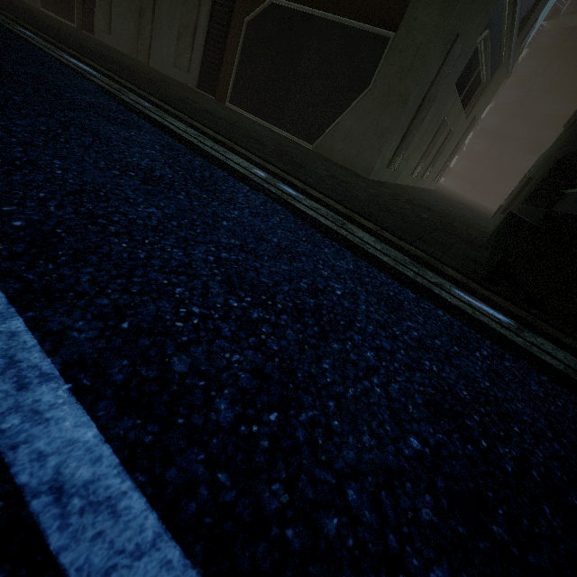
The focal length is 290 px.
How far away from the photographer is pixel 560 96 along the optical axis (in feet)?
109

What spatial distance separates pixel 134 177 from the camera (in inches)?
92.6

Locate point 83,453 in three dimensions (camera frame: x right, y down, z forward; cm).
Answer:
(-54, 44, 76)

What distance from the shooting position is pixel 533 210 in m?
4.23

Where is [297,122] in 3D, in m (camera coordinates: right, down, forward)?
(0.31, -5.39, 9.34)

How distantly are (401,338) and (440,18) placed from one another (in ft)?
28.4

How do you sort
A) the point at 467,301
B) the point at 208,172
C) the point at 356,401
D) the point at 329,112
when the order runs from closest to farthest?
1. the point at 356,401
2. the point at 467,301
3. the point at 208,172
4. the point at 329,112

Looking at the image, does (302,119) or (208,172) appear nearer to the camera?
(208,172)

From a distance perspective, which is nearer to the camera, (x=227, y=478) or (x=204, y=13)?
(x=227, y=478)

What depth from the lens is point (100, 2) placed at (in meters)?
13.1

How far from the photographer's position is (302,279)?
2.00m

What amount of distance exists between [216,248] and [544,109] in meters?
49.0

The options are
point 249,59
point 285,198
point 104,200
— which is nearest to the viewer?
point 104,200

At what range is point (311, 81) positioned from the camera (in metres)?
8.78

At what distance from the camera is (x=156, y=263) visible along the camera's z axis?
1.54 metres

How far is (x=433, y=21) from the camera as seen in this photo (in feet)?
22.3

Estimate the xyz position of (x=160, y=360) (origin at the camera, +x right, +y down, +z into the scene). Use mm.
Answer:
(-478, 267, 1073)

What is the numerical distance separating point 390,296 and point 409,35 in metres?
8.20

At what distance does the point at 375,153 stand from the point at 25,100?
7.64 metres

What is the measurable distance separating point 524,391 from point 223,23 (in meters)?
13.3

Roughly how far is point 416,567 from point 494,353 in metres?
1.83

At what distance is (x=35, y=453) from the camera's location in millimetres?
727

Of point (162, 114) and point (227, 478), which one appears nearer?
point (227, 478)
